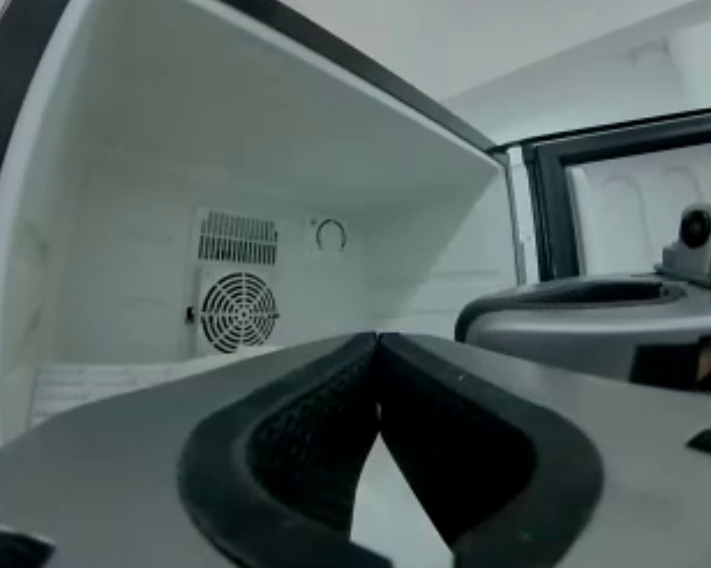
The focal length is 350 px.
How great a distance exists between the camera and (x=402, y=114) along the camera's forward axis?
22.6 cm

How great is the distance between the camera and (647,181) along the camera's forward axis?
0.268 metres

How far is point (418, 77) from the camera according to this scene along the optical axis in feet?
8.369

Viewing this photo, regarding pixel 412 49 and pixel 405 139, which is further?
pixel 412 49

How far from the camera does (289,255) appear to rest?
0.408 metres

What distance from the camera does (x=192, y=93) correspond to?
0.615 ft

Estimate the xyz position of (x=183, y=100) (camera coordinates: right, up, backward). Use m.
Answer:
(-0.117, 0.113, -0.195)

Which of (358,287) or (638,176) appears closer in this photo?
(638,176)

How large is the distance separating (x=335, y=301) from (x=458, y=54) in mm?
2696

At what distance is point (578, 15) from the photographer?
1.555 m

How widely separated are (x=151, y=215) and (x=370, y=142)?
216 millimetres

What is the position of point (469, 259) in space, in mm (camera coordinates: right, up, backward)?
(128, 24, -384)

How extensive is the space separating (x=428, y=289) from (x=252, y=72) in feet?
1.046

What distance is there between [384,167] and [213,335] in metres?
0.234

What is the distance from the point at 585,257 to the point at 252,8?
0.347m

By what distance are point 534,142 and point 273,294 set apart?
33.0 cm

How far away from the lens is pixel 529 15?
1.792 meters

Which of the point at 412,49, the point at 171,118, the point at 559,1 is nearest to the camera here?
the point at 171,118

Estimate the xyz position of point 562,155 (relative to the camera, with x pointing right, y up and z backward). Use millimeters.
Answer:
(212, 119, -302)

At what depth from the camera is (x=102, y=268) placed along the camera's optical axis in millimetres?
277

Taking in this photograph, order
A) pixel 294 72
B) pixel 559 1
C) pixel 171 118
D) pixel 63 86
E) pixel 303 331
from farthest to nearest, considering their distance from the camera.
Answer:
pixel 559 1, pixel 303 331, pixel 171 118, pixel 294 72, pixel 63 86

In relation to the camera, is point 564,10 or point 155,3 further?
point 564,10

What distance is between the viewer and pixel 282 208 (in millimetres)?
401
